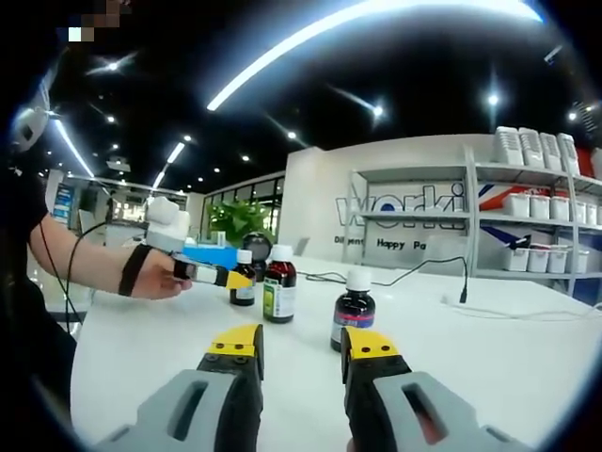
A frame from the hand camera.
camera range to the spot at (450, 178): 200.0 centimeters
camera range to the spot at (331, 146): 344.8 centimeters
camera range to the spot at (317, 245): 335.0 centimeters
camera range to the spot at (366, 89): 195.7 centimeters
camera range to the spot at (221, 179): 555.0 centimeters
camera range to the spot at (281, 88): 212.9 centimeters
